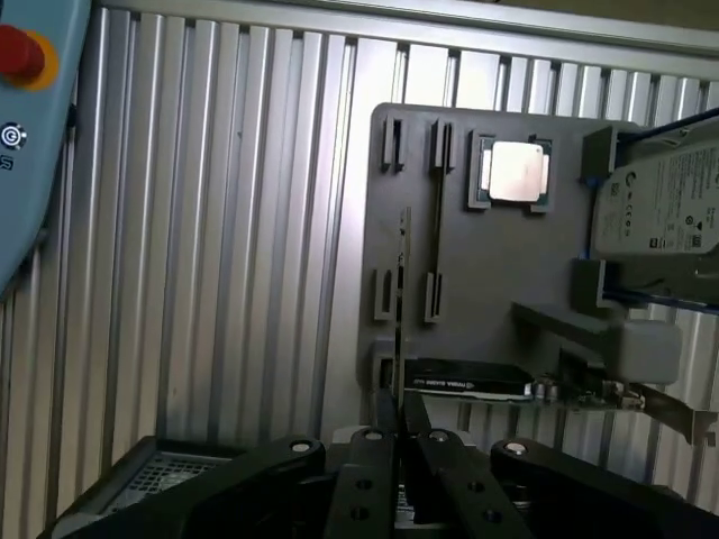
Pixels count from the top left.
depth at the hard drive near 664,208:
26 cm.
the grey holder near 484,259 depth from viewpoint:
34 cm.
point 473,24 z-depth:
34 cm.
point 521,323 distance from lens:
34 cm.
viewer distance to the worktop near 225,259:
34 cm.
distance camera to point 130,327:
33 cm.
far object point 616,48 vs point 689,125:
Point 616,48.
